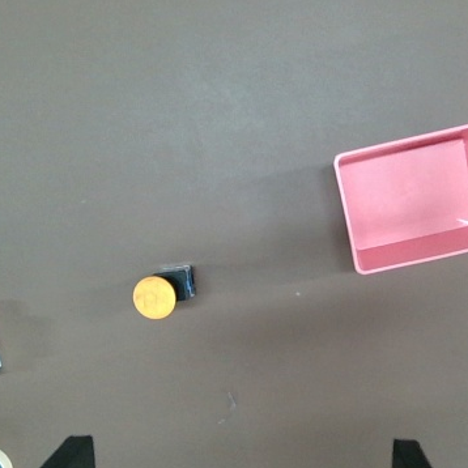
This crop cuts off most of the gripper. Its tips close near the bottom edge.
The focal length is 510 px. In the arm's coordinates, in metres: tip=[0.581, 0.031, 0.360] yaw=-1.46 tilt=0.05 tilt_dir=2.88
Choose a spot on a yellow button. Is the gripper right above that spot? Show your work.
Yellow button: pixel (154, 298)
Spot straight below the gripper: (274, 268)
Offset right in the picture ~ -0.103 m
Offset up in the picture ~ -0.012 m
Picture right, in the arm's axes = (cos(yaw), sin(yaw)) = (cos(-1.46), sin(-1.46)) = (0.111, -0.994)
Picture up, in the arm's axes = (-sin(yaw), cos(yaw)) = (0.994, 0.111)
Move = offset right * picture right + offset up * picture up = -0.103 * (0.111, -0.994) + (-0.012) * (0.994, 0.111) = (-0.023, 0.101) m
Target = tip + move = (0.581, 0.031) + (-0.023, 0.101) = (0.558, 0.132) m
Distance to move = sqrt((-0.023)**2 + 0.101**2) = 0.104 m
Lined up (within 0.02 m)? 0.104 >= 0.02, so no
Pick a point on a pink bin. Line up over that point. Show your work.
Pink bin: pixel (425, 198)
Spot straight below the gripper: (274, 268)
Offset right in the picture ~ 0.153 m
Offset up in the picture ~ 0.072 m
Picture right, in the arm's axes = (cos(yaw), sin(yaw)) = (cos(-1.46), sin(-1.46)) = (0.111, -0.994)
Picture up, in the arm's axes = (-sin(yaw), cos(yaw)) = (0.994, 0.111)
Move = offset right * picture right + offset up * picture up = 0.153 * (0.111, -0.994) + 0.072 * (0.994, 0.111) = (0.089, -0.144) m
Target = tip + move = (0.581, 0.031) + (0.089, -0.144) = (0.670, -0.113) m
Distance to move = sqrt(0.089**2 + (-0.144)**2) = 0.169 m
Lined up to begin with (within 0.02 m)? 0.169 >= 0.02, so no
